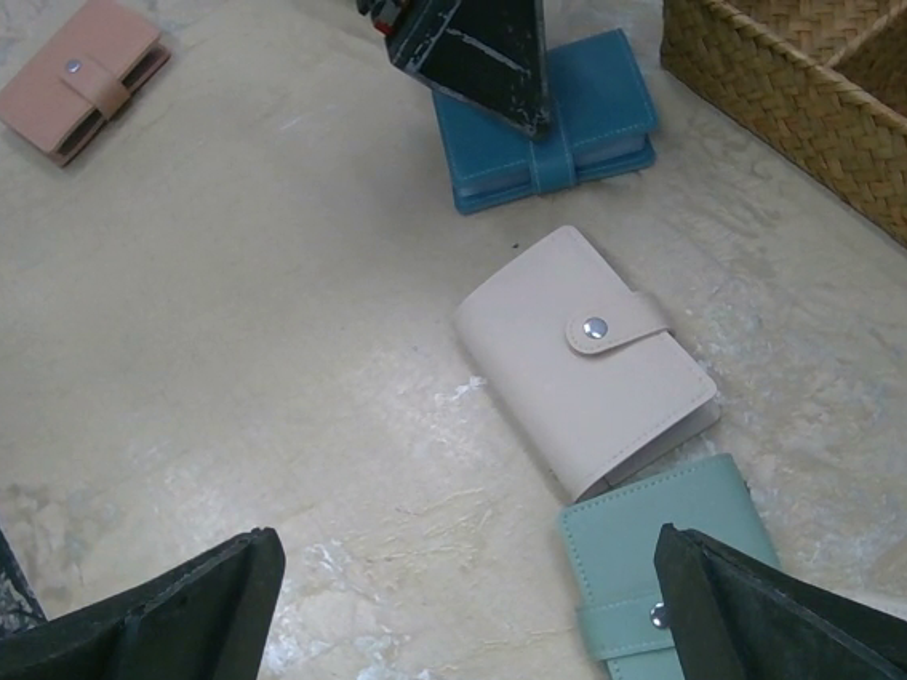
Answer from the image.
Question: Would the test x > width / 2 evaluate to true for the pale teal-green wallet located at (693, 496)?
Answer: yes

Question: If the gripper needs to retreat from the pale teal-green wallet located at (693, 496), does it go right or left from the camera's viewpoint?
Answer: left

